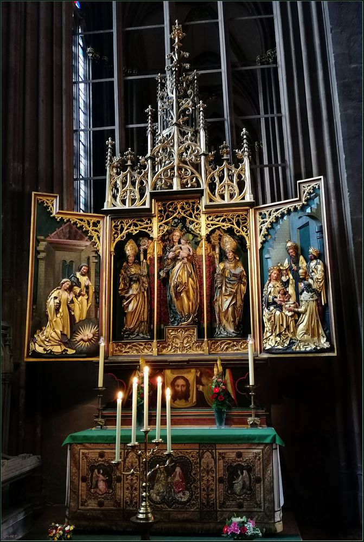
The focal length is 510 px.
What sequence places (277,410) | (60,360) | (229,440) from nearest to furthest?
(229,440)
(60,360)
(277,410)

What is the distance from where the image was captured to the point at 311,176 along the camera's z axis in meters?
8.49

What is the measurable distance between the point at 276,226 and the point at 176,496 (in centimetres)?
375

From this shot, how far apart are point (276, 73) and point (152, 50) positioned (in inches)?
144

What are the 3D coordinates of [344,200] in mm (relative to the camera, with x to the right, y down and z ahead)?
(2446, -1064, 7613)

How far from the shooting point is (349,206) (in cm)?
724

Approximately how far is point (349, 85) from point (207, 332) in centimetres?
427

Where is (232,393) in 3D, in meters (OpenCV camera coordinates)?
(0.70, 1.68, 6.94)

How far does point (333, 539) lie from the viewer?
6.61 m

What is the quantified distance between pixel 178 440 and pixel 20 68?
703 cm

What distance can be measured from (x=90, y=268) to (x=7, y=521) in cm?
342

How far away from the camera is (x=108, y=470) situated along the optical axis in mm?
5695

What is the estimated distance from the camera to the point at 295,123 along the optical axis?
8.88 meters

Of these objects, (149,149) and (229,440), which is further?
(149,149)

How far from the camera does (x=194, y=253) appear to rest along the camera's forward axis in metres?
7.47

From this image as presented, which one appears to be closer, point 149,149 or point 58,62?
point 149,149

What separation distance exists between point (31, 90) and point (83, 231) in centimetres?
327

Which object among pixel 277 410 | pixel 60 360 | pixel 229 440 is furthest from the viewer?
pixel 277 410

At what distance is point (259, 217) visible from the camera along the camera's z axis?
7.30 meters

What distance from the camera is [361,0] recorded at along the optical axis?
7.73m

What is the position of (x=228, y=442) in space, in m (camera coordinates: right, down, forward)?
(0.52, 1.90, 5.61)

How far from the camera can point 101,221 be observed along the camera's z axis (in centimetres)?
754

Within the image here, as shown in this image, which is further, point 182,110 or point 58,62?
point 58,62
